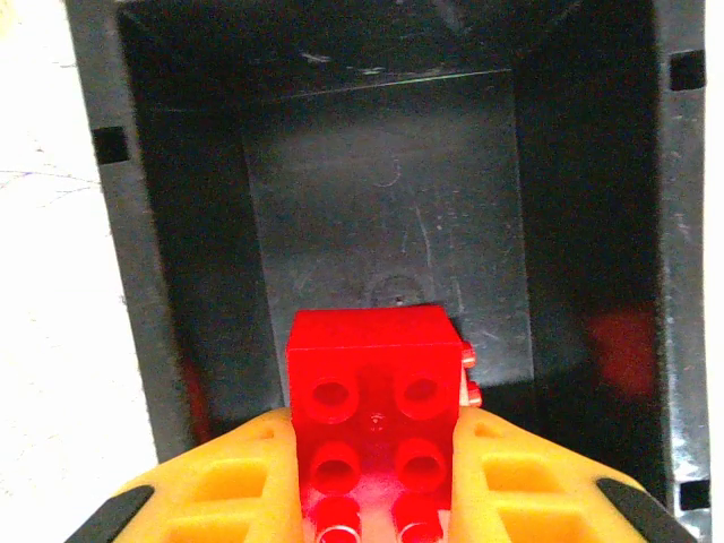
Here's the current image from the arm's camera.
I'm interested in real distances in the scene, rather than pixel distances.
distance between the spot at (390, 391) and the spot at (660, 316): 2.3 in.
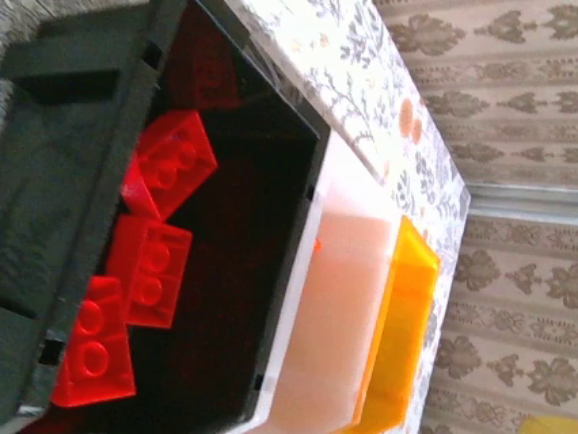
distance between the spot at (417, 217) and the spot at (145, 372): 18.1 in.
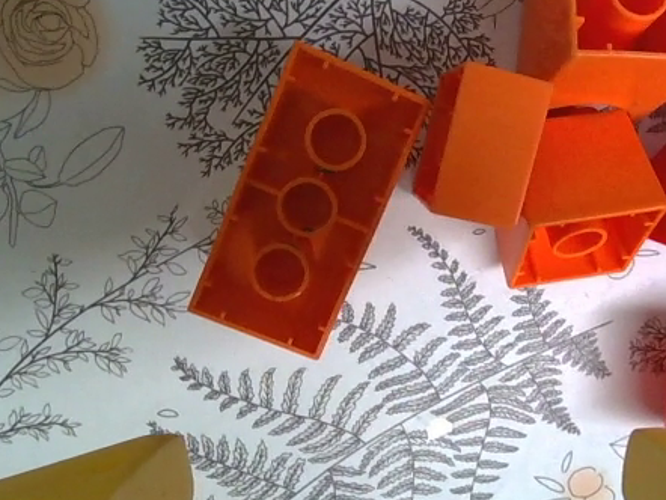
distance between the spot at (44, 292) and the spot at (50, 0): 2.8 in.
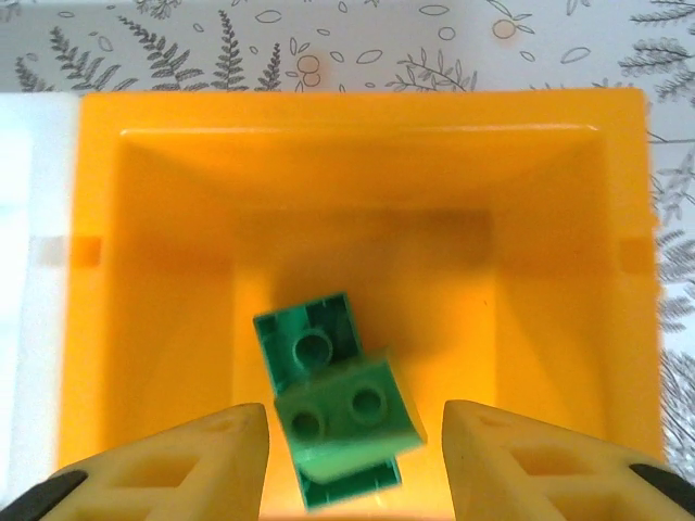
distance between the spot at (551, 430) and the spot at (653, 248): 1.6 in.
